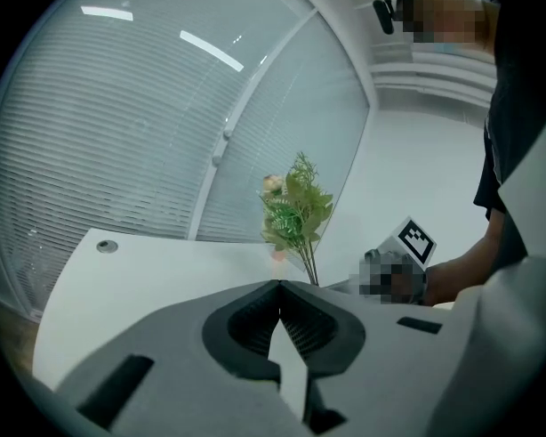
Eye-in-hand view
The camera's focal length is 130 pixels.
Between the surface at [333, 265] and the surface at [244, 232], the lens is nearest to the surface at [244, 232].
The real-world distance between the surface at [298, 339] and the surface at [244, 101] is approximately sixty-six centimetres.
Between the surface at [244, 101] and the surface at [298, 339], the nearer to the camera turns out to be the surface at [298, 339].
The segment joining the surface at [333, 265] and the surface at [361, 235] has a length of thirty-six centimetres.
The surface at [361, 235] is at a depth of one hundred one centimetres.
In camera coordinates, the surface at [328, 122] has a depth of seventy-three centimetres.
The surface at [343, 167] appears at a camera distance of one hundred four centimetres.
